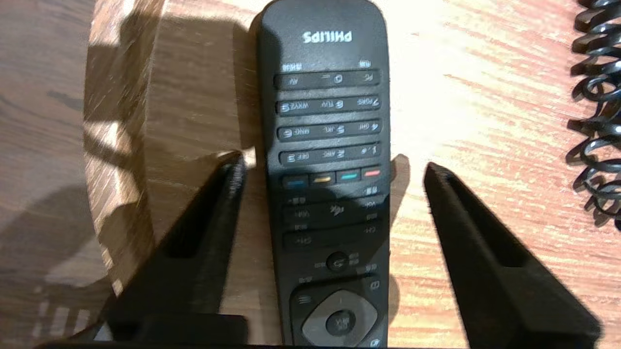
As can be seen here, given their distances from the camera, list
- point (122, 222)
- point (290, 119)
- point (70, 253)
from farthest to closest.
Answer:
point (70, 253) > point (122, 222) > point (290, 119)

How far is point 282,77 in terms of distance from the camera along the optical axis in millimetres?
82

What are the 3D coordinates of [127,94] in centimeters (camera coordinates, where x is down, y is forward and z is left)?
(-2.9, 10.6, 6.3)

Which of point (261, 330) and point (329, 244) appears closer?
point (329, 244)

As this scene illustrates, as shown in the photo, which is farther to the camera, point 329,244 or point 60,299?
point 60,299

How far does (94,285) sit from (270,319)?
84.5 centimetres

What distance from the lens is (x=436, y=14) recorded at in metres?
0.128

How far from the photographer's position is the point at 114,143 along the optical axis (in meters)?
0.108

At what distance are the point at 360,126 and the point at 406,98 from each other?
0.189 ft

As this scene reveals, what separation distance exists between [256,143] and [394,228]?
76 millimetres

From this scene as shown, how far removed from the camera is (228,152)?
0.404ft

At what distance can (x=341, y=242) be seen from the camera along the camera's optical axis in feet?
0.316

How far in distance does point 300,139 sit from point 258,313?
0.095m

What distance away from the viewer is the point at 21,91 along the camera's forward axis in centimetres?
66.2

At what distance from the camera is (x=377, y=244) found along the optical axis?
0.098m

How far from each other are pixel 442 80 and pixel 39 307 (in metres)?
1.024

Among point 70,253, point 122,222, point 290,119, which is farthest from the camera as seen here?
point 70,253

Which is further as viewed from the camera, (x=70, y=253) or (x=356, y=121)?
(x=70, y=253)

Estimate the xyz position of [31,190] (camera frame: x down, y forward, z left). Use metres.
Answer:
(0.027, 0.702, 0.629)

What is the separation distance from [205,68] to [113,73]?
1.16 inches

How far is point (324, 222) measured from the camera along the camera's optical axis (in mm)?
94

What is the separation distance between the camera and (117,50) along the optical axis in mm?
101

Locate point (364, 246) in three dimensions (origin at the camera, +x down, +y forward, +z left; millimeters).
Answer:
(21, 98, -16)
